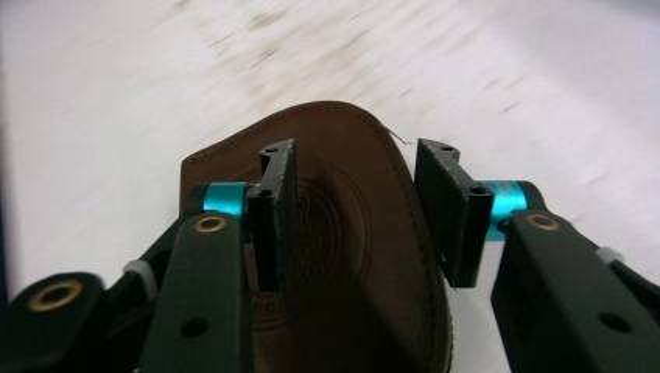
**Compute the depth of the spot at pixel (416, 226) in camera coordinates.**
9.6 cm

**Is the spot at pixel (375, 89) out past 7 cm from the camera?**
Yes

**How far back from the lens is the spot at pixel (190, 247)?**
6.5 cm

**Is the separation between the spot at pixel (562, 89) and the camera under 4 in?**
No

